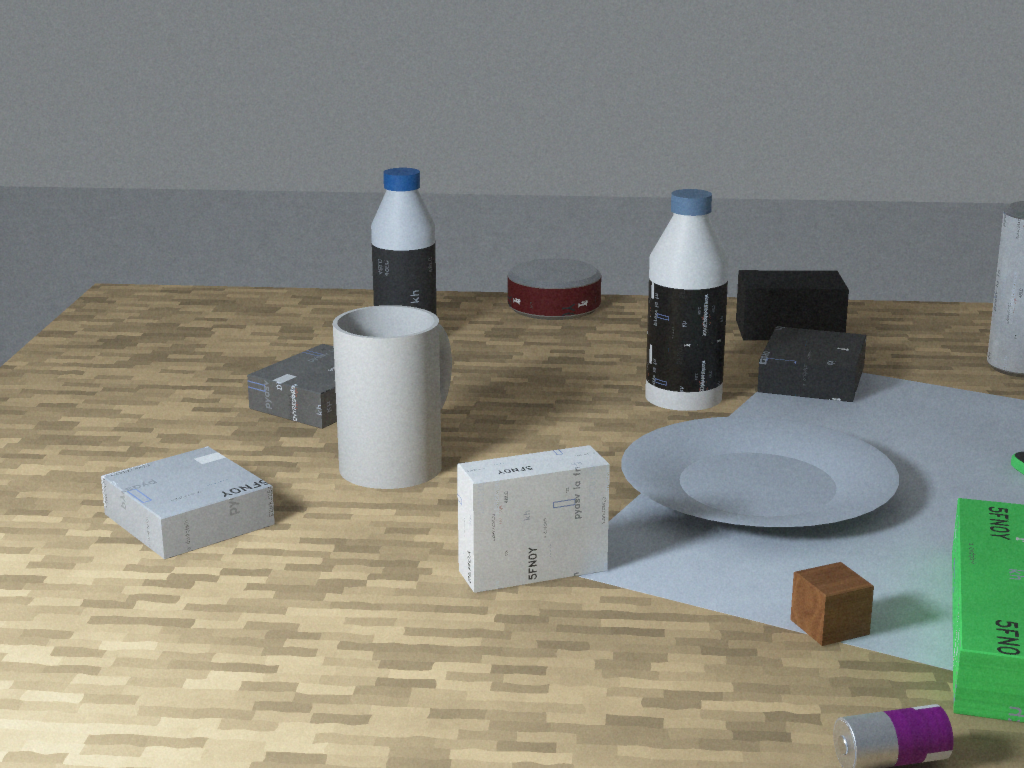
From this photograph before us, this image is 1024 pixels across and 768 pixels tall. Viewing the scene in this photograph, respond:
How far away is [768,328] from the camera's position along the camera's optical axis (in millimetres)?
1325

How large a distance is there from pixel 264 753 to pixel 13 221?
487.1 cm

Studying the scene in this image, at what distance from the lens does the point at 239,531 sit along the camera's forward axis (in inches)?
38.38

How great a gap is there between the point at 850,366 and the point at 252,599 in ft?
1.698

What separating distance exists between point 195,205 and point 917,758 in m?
5.018

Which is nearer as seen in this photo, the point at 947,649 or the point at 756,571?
the point at 947,649

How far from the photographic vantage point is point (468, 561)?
90.7 centimetres

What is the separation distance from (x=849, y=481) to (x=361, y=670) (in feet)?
1.246

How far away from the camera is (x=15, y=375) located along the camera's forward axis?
1.251 metres

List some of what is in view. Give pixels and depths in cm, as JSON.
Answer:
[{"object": "box", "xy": [812, 364], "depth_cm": 119.1}, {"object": "block", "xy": [831, 603], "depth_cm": 83.9}]

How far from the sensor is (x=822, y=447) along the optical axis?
1.081 meters

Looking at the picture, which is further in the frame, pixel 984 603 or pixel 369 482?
pixel 369 482

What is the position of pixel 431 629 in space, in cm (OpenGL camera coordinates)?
(-4.5, -13.7, -86.6)

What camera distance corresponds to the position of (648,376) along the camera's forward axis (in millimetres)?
1190

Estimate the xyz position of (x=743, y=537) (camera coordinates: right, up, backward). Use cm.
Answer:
(14.5, -9.6, -97.3)

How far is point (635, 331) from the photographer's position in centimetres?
135.3

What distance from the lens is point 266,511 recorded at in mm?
984
